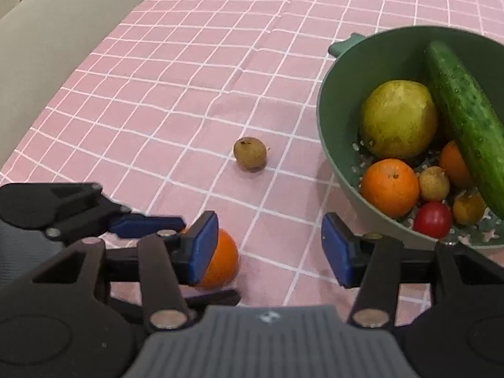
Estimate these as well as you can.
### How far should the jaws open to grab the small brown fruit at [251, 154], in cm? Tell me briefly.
The small brown fruit at [251, 154]: about 2.8 centimetres.

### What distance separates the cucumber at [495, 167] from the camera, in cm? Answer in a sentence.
I'd estimate 18.6 centimetres.

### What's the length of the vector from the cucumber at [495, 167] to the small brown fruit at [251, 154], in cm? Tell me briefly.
Around 18.8 centimetres, point to point.

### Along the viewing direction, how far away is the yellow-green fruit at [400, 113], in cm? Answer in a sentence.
I'd say 24.3 centimetres.

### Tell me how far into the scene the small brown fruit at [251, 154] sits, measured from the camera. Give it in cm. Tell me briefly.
28.9 centimetres, roughly.

